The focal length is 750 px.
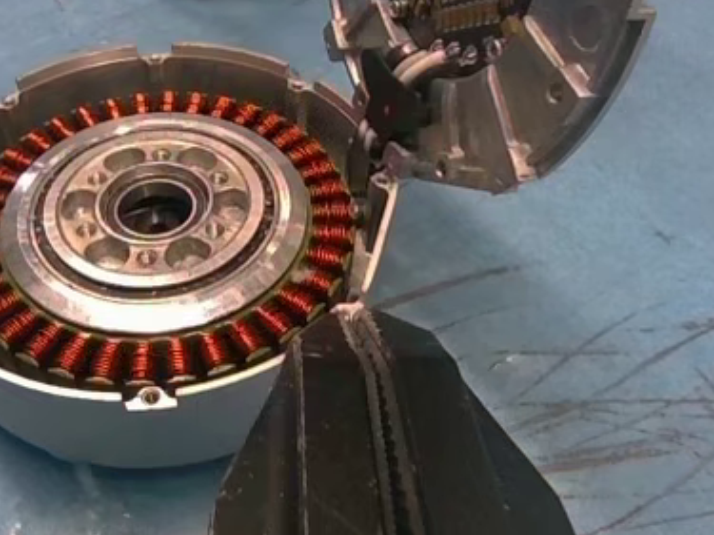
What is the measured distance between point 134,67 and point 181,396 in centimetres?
9.4

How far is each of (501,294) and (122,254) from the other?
8.5 cm

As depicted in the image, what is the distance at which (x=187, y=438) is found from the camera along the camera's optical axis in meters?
0.12

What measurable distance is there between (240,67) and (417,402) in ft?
0.39

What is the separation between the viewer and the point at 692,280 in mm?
182

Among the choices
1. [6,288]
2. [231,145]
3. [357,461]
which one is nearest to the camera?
[357,461]

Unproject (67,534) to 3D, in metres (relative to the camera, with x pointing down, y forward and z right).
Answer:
(0.049, 0.132, -0.052)

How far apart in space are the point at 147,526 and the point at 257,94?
0.10m

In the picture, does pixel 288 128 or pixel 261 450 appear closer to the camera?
pixel 261 450

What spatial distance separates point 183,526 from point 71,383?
0.113 ft

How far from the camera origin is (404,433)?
0.240ft

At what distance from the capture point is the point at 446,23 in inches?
5.30

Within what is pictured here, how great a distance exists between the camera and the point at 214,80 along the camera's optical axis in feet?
0.58

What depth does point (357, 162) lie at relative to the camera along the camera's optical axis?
0.16m

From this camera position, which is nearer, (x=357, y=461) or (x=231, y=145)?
(x=357, y=461)

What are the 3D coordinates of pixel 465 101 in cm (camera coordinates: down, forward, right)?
(-2.8, 12.9, 1.8)

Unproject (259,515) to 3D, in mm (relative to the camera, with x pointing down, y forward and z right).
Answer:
(22, 66, -9)

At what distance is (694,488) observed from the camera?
15.0 cm

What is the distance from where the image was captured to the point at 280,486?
0.224 feet

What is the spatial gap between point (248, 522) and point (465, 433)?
0.075ft

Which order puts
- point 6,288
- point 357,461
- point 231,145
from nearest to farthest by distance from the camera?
point 357,461, point 6,288, point 231,145

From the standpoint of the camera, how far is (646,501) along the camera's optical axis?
0.15 metres

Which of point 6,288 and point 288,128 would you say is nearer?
point 6,288
